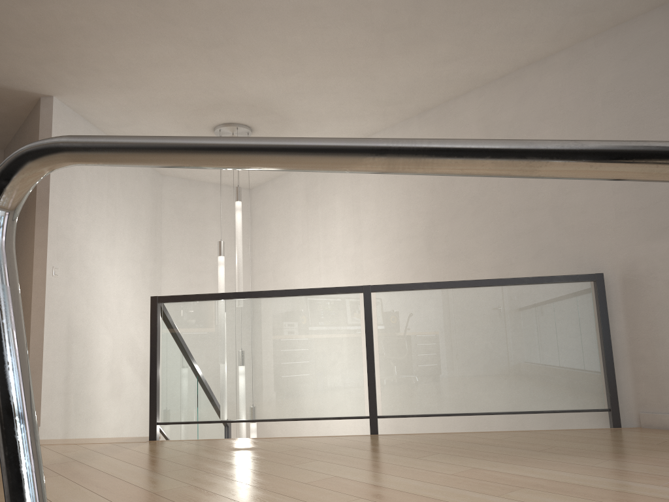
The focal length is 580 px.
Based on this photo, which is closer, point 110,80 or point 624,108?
point 624,108

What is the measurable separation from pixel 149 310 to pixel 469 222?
11.8ft

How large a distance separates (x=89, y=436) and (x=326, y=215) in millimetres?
3168

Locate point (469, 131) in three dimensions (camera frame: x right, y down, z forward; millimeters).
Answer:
(1151, -1017, 4943)

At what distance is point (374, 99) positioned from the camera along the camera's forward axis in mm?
5041

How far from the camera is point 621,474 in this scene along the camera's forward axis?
2487 millimetres

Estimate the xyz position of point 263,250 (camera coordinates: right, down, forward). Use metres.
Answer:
(-0.90, 0.00, 7.36)

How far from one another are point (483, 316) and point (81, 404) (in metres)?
3.39

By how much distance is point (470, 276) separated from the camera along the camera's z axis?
4.83 meters

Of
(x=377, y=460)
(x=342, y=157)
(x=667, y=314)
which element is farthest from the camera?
(x=667, y=314)

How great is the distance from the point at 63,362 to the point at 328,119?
311 cm

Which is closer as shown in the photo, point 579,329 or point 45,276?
point 579,329

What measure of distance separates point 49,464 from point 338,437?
67.6 inches

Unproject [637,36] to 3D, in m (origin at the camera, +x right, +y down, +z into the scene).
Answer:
(2.04, -1.44, 3.90)

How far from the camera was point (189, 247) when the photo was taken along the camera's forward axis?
7030 millimetres

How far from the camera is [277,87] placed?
4751mm

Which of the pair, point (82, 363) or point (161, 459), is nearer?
point (161, 459)

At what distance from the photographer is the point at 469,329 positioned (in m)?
3.93

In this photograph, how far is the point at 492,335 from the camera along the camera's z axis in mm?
3910

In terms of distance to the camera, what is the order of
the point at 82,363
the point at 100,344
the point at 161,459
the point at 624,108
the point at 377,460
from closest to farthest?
the point at 377,460 → the point at 161,459 → the point at 624,108 → the point at 82,363 → the point at 100,344

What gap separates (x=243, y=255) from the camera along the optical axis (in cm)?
749

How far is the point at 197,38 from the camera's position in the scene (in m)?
3.95

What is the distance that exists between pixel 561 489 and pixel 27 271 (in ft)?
13.7
